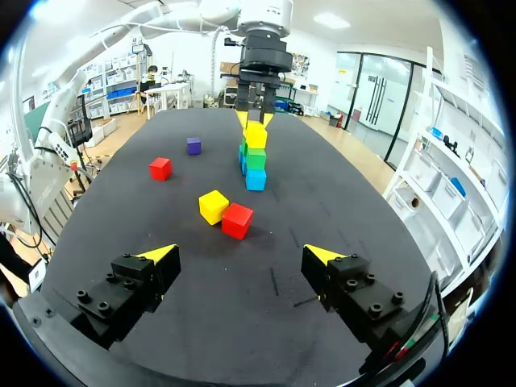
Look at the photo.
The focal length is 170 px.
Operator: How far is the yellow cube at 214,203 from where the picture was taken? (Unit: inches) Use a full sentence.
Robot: The range from the camera to the yellow cube at 214,203 is 8.5 in.
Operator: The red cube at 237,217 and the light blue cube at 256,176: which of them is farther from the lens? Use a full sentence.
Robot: Between the light blue cube at 256,176 and the red cube at 237,217, the one that lies farther from the camera is the light blue cube.
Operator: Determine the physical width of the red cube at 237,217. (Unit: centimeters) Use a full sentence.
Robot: The breadth of the red cube at 237,217 is about 3.4 cm.
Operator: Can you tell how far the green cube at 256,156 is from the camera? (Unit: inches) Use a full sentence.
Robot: In this image, the depth of the green cube at 256,156 is roughly 10.9 in.
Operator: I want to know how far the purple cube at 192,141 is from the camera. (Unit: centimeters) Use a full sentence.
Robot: The purple cube at 192,141 sits 35.8 cm from the camera.
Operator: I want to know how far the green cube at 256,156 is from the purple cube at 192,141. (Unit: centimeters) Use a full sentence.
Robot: Measured in 3D, the distance from the green cube at 256,156 to the purple cube at 192,141 is 16.9 cm.
